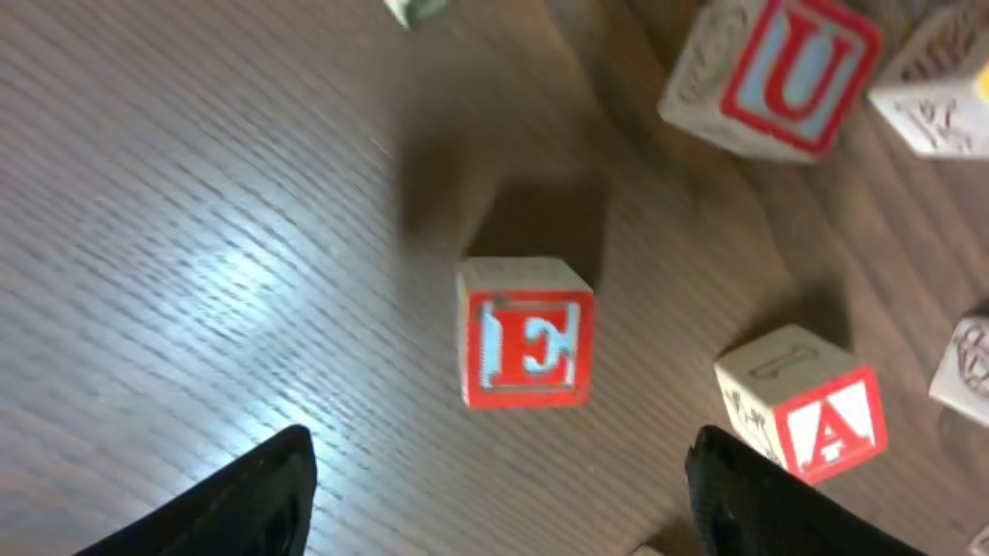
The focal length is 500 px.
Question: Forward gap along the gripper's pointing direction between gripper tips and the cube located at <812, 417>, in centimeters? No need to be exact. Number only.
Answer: 3

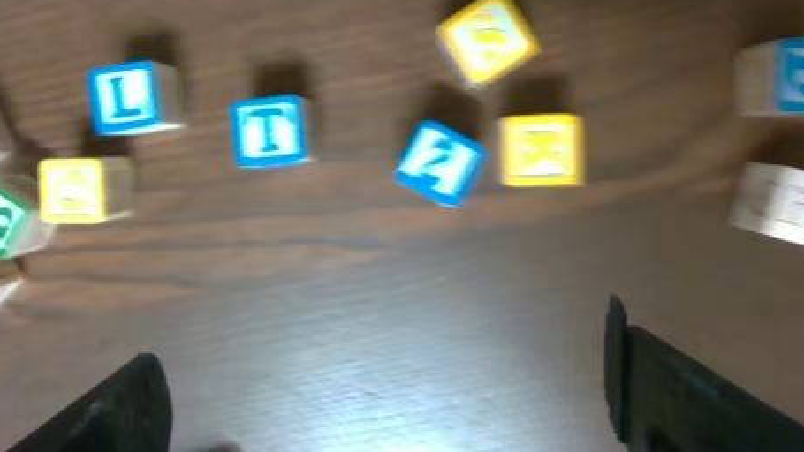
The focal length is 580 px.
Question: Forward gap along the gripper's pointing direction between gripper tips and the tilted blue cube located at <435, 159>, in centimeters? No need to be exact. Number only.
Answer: 16

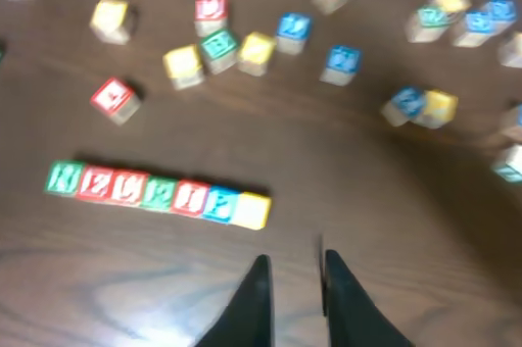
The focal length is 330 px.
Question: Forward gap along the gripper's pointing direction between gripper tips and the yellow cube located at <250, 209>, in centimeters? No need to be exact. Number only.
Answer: 21

